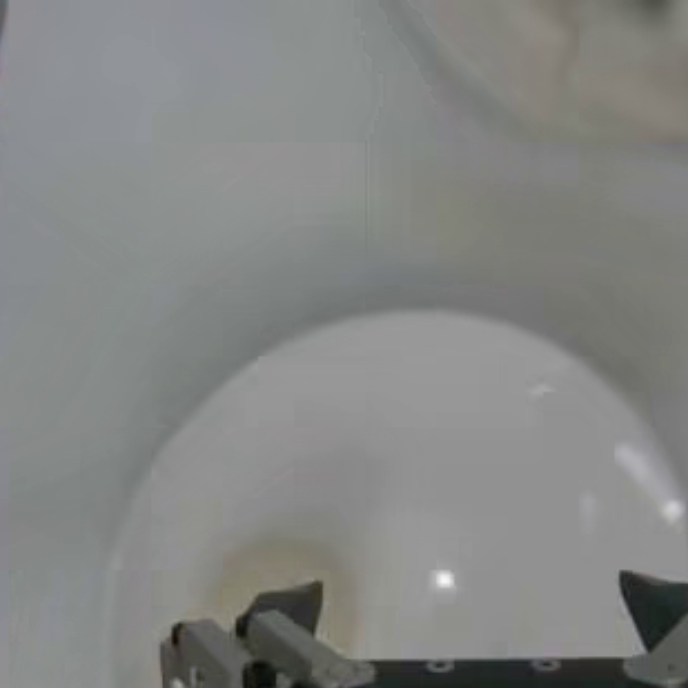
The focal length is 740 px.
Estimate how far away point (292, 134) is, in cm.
37.4
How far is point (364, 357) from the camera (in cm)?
36.7
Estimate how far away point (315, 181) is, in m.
0.378
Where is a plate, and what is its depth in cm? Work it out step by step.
Location: (417, 468)
Edge pixels: (121, 554), (657, 455)
Span in the image = √((657 − 121)² + (554 − 455)²) = 545 px
Real span ≈ 28.4 cm
Distance from the camera = focal length × real span / span in the image = 740 × 28.4 / 545 = 38.6 cm
